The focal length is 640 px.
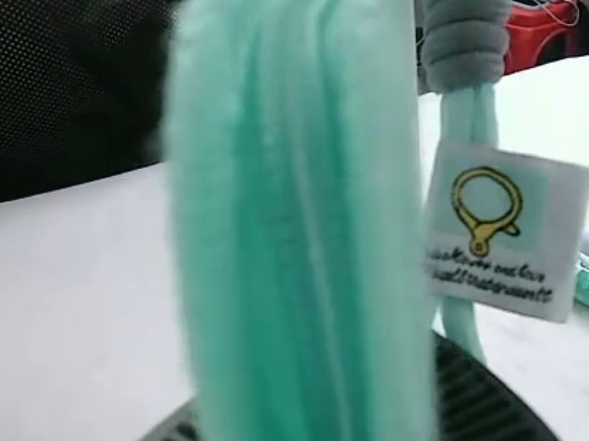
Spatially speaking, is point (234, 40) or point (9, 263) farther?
point (9, 263)

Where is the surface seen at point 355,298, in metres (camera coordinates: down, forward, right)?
(0.014, 0.115, 0.011)

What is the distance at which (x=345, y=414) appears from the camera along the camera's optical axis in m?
0.11

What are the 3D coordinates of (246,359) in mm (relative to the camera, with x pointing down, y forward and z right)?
(25, 116, -9)

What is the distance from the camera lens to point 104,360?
30.3 centimetres

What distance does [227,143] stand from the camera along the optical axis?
4.64 inches

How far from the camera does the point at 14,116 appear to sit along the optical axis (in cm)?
55.2

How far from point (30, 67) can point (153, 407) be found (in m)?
0.35

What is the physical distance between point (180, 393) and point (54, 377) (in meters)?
0.06

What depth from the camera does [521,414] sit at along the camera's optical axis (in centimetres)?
12.8

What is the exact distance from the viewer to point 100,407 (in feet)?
0.92

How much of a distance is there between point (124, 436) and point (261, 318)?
0.590 ft

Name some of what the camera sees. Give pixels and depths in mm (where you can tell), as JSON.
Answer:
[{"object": "small white tag", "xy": [505, 233]}, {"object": "pouch", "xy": [300, 241], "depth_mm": 117}]

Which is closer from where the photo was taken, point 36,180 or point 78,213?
point 78,213

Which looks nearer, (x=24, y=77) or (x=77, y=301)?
(x=77, y=301)

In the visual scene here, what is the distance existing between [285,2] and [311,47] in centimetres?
1.2

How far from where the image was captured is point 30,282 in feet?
1.16

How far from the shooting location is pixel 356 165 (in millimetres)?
116
